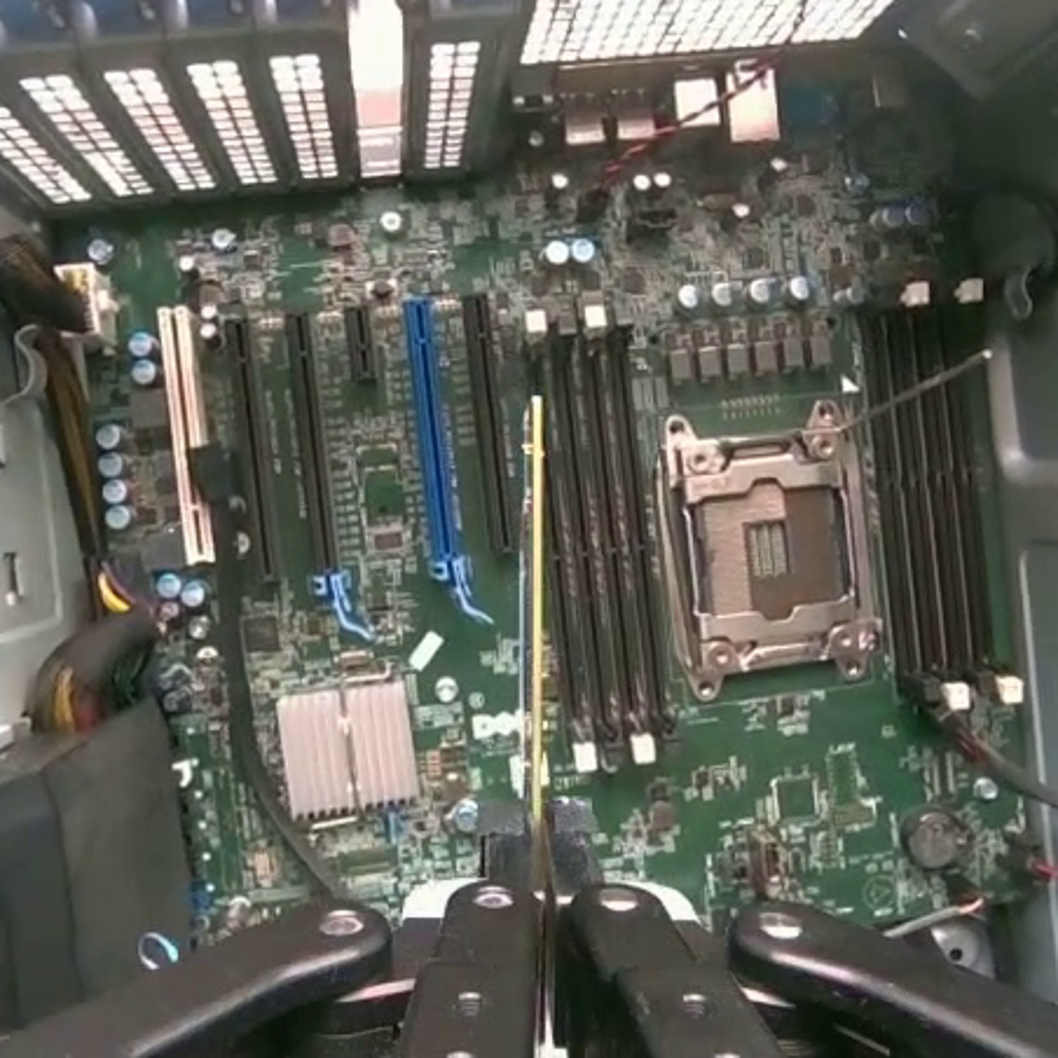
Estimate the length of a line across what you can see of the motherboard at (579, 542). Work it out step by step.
Real size ≈ 30.4 cm
Edge pixels: (154, 590), (994, 497)
Size in pixels = √((994 − 154)² + (590 − 497)²) = 845 px
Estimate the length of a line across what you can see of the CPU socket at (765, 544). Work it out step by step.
Real size ≈ 8.2 cm
Edge pixels: (752, 438), (780, 666)
Size in pixels = √((780 − 752)² + (666 − 438)²) = 230 px
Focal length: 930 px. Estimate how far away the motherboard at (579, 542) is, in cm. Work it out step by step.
Depth = focal length × real size ÷ size in pixels = 930 × 30.4 ÷ 845 = 33.5 cm
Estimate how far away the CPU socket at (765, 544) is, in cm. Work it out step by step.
Depth = focal length × real size ÷ size in pixels = 930 × 8.2 ÷ 230 = 33.2 cm
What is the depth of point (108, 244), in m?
0.314
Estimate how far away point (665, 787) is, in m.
0.332
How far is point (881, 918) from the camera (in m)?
0.340
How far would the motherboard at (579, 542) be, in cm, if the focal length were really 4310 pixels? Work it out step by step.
Depth = focal length × real size ÷ size in pixels = 4310 × 30.4 ÷ 845 = 155.1 cm
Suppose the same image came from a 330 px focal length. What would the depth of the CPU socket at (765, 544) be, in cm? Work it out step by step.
Depth = focal length × real size ÷ size in pixels = 330 × 8.2 ÷ 230 = 11.8 cm
